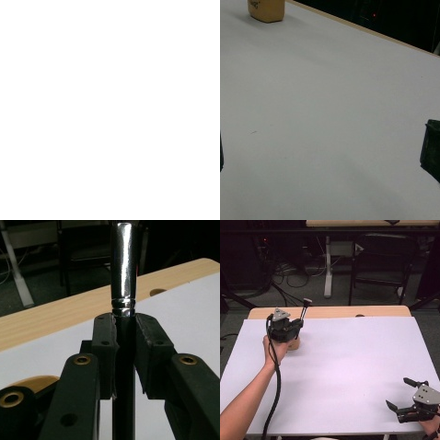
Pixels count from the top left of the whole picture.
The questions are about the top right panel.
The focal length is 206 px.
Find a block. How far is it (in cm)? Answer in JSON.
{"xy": [266, 10], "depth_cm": 42.0}
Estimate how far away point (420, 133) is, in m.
0.223
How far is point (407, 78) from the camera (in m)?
0.317
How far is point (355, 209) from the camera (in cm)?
15.1
